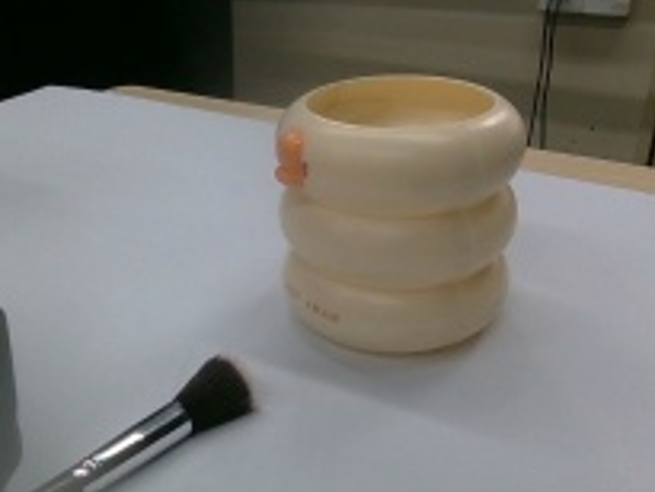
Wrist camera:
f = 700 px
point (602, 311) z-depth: 327 mm
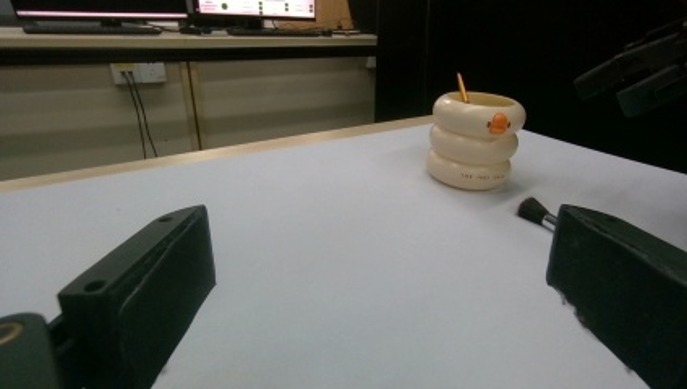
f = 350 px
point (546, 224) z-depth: 343 mm
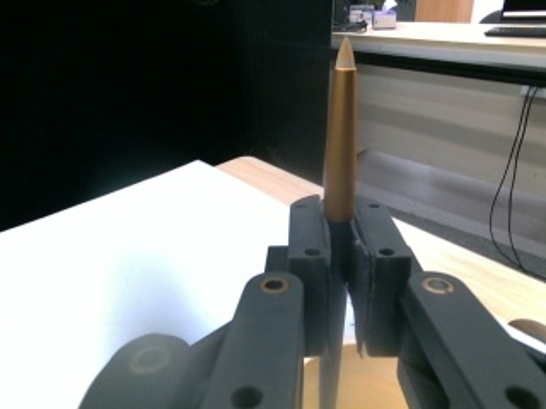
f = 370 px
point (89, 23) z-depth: 1090 mm
